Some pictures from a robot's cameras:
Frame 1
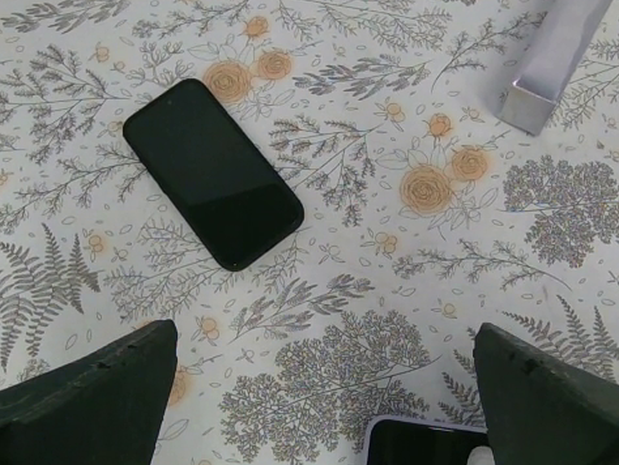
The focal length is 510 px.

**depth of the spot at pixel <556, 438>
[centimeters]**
9.1

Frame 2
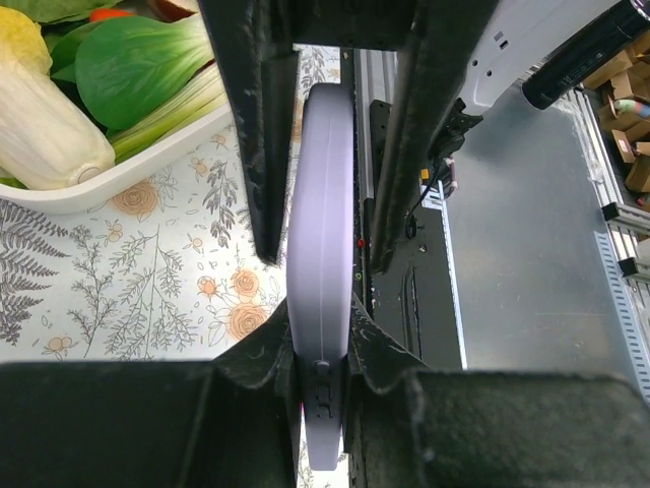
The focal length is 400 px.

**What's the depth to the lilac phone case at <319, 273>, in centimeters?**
7.2

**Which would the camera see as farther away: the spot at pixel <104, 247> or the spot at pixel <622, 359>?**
spot at pixel <622, 359>

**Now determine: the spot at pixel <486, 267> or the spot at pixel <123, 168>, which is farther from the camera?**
spot at pixel <486, 267>

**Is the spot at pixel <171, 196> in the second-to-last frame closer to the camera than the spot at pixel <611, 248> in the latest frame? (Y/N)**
Y

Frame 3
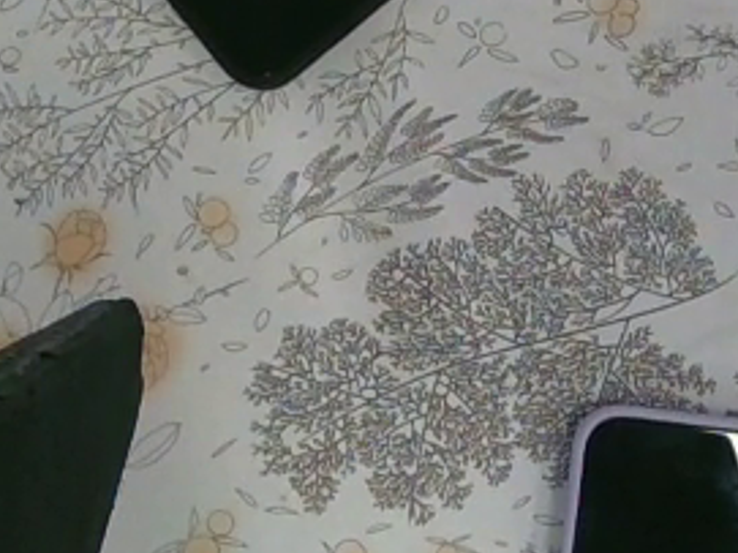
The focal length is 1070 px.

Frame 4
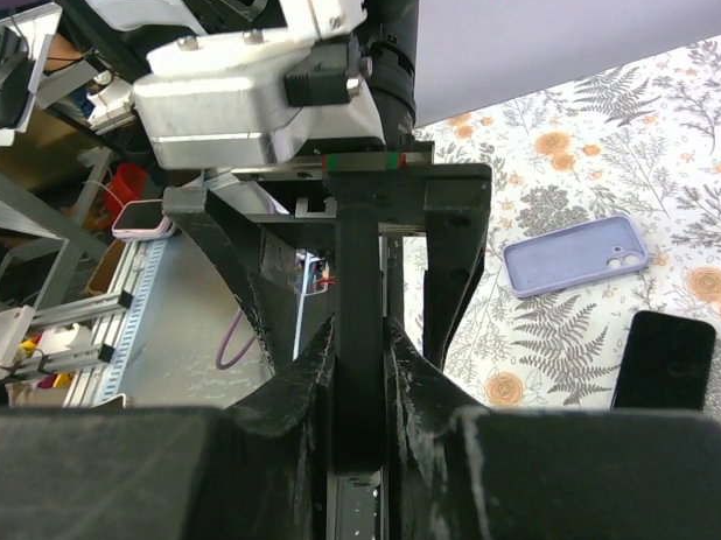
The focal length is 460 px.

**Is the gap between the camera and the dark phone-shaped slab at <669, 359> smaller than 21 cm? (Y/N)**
N

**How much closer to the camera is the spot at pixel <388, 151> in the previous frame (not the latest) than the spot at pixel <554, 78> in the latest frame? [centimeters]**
41.1

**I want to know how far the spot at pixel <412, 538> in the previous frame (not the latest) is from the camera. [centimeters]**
33.9

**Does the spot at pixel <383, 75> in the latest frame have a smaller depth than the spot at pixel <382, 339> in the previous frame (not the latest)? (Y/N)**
Y

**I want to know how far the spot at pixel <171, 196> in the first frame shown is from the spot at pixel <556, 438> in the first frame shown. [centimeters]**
33.8

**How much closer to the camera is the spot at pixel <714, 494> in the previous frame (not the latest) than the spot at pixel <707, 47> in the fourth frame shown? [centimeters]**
30.4

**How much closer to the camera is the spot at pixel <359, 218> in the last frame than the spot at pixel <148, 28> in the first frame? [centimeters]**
30.9

